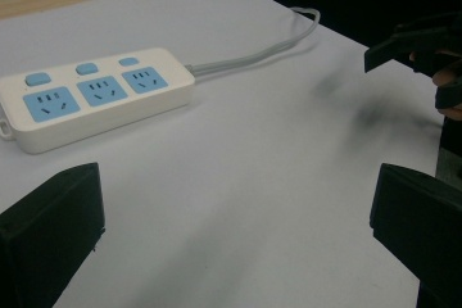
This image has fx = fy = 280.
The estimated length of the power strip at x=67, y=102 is 16 centimeters.
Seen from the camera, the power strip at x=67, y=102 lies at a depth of 23 centimeters.
